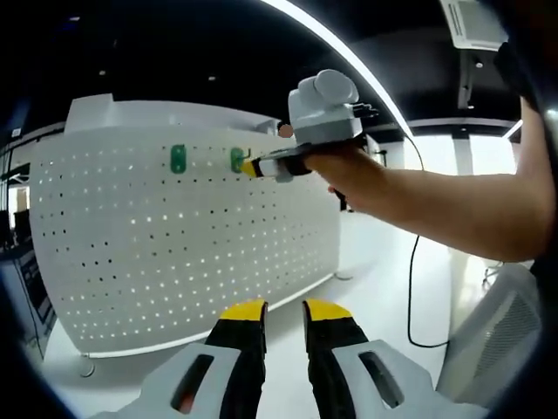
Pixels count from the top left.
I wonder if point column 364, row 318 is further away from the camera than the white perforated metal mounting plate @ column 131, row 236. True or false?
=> True
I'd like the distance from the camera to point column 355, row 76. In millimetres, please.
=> About 2187 mm
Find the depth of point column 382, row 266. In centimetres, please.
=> About 54.1 cm
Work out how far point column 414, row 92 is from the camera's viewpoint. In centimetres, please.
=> About 232.7 cm
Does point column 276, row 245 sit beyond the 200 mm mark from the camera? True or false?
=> True
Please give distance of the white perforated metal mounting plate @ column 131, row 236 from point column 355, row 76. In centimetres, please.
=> About 328.2 cm
